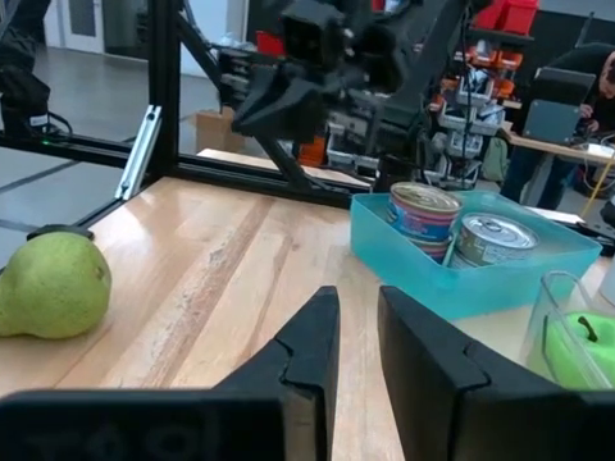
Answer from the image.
To drag the green apple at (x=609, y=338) away from the pear, should I pull it leftward in the picture?
no
Taking horizontal pixel position as a number rising toward the right, does the pear score lower than the green apple?
yes
